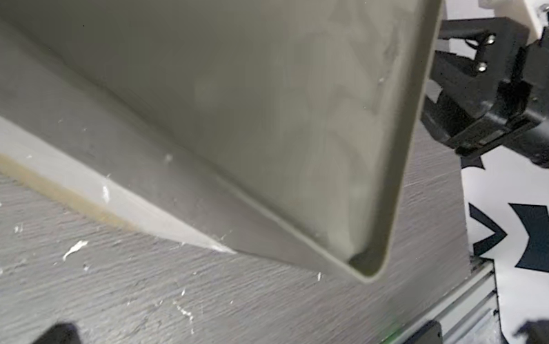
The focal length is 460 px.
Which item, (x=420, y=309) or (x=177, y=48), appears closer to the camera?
(x=177, y=48)

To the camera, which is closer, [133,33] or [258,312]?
[133,33]

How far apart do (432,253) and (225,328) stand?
1.207 ft

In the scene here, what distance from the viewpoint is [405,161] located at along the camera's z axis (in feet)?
0.63

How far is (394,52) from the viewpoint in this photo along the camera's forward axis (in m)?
0.20

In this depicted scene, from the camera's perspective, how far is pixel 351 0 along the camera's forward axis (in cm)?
17.7

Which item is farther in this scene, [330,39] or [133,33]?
[330,39]

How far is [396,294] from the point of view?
597 millimetres

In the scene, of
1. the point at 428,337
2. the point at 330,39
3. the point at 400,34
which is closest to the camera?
the point at 330,39

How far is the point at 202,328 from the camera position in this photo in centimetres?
39.2

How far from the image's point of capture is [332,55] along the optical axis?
0.17m

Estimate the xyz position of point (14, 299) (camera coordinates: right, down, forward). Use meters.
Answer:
(-0.152, 0.067, 0.295)

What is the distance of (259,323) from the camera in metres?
0.43

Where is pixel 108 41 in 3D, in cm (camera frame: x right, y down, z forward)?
(-4.0, -3.0, 11.0)

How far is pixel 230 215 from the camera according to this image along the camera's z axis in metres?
0.14

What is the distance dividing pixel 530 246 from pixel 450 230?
16.0cm

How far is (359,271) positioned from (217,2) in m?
0.10

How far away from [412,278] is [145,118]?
569 millimetres

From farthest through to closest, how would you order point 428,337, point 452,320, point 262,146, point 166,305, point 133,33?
point 452,320, point 428,337, point 166,305, point 262,146, point 133,33

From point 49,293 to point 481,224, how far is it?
708mm

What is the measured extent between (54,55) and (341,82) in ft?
0.34

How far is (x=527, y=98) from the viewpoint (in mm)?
269

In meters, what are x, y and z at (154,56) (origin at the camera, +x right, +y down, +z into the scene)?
(-0.031, -0.029, 0.119)
